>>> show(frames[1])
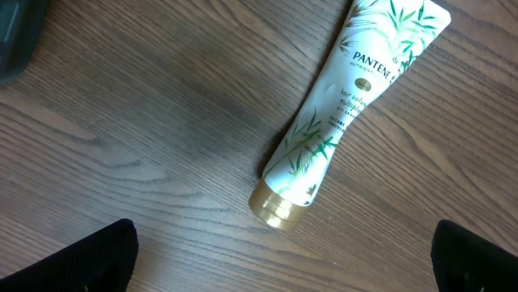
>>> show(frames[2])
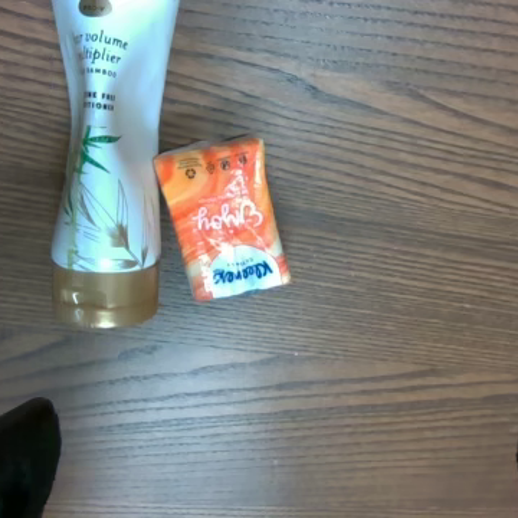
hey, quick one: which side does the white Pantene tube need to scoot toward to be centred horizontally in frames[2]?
right
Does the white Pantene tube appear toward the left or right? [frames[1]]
right
